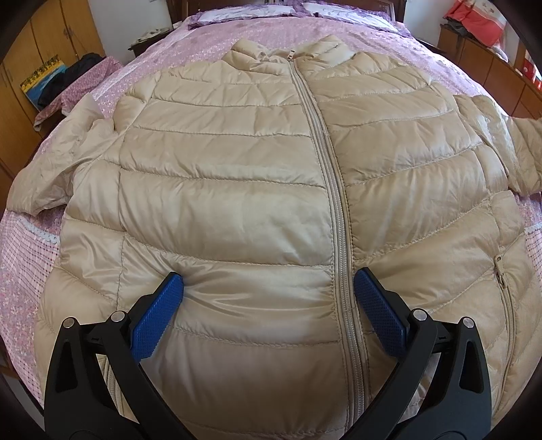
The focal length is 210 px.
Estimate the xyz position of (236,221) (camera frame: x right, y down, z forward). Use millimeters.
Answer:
(-15, 2, 99)

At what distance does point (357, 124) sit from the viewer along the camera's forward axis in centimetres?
13.1

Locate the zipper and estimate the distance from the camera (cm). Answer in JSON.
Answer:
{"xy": [334, 189], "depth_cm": 10.9}

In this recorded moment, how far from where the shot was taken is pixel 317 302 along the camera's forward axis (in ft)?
0.259

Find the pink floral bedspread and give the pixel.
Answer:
[26, 264]

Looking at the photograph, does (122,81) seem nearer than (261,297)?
No

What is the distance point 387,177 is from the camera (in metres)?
0.103

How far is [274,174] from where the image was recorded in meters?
0.114

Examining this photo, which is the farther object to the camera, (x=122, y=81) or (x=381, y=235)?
(x=122, y=81)

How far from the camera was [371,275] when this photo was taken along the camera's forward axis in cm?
8.0

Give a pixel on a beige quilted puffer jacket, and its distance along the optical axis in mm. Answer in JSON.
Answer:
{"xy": [236, 189], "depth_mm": 108}

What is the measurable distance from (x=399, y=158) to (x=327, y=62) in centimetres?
16.7

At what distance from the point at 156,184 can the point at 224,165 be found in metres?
0.044

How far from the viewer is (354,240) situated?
0.307 ft

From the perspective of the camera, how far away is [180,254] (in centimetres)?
9.4

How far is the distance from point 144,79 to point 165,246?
0.233m

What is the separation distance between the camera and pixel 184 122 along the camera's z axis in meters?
0.150

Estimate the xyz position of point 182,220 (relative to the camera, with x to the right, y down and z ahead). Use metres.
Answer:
(-0.044, 0.002, 0.100)

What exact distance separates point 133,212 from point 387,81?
0.861 feet

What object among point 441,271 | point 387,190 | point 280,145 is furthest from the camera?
point 280,145
